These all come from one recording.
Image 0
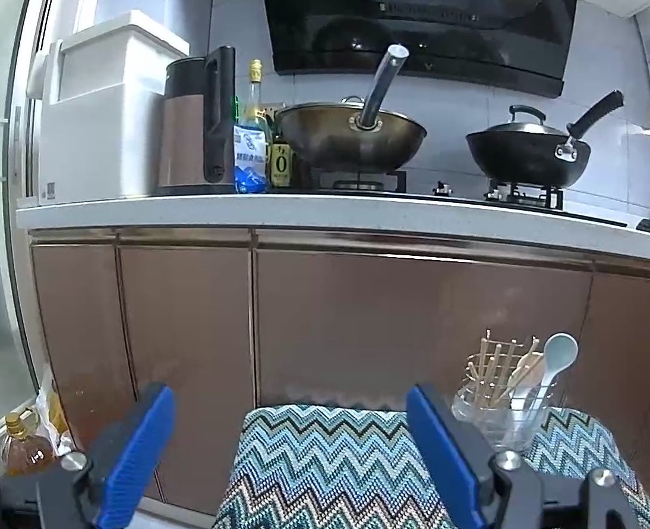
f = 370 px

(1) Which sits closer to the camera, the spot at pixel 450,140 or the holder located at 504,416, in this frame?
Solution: the holder located at 504,416
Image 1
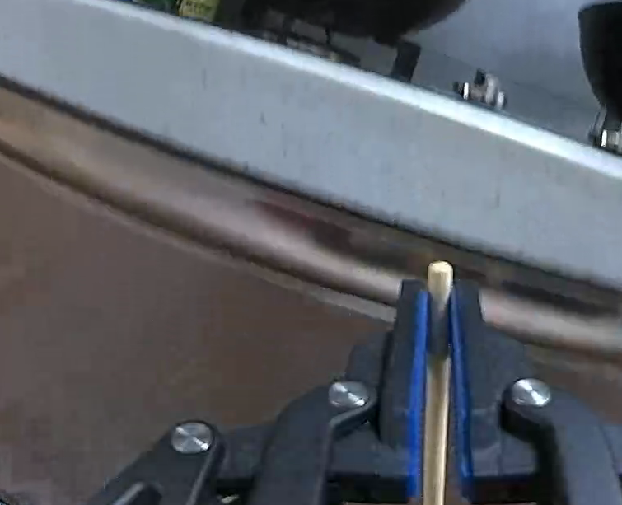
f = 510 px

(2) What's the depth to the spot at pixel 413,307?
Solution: approx. 11.4 centimetres
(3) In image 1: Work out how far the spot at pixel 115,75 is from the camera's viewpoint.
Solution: approx. 18.6 centimetres
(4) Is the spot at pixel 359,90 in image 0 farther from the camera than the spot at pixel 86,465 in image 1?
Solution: yes
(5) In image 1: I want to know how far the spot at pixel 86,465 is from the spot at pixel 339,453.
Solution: approx. 25.2 centimetres
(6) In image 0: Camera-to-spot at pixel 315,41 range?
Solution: approx. 90.8 centimetres
